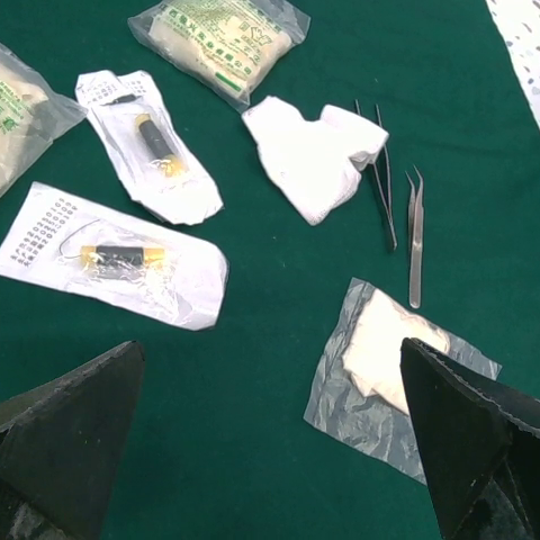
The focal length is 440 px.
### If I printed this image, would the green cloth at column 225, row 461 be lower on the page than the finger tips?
yes

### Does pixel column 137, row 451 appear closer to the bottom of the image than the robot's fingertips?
yes

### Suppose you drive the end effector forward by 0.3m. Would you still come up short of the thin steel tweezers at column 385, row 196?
no

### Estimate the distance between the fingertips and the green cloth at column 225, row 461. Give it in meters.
0.107m

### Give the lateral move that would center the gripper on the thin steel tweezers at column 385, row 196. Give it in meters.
0.078m right

